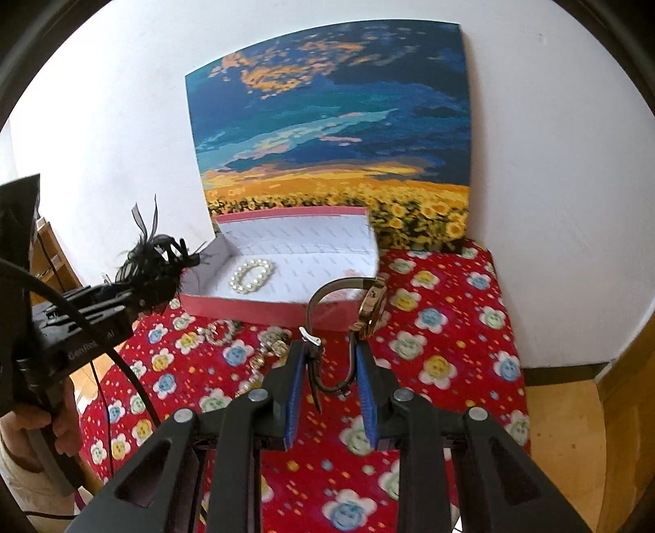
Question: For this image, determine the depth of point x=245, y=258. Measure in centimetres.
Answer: About 45.2 centimetres from the camera.

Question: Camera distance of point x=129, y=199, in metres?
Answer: Somewhere near 0.581 metres.

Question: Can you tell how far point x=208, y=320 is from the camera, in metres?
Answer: Looks like 0.337 metres.

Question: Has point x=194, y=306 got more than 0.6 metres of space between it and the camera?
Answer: Nope.

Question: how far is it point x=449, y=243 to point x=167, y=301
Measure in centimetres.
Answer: Approximately 39.8 centimetres.

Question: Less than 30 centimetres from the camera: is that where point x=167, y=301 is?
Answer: Yep.

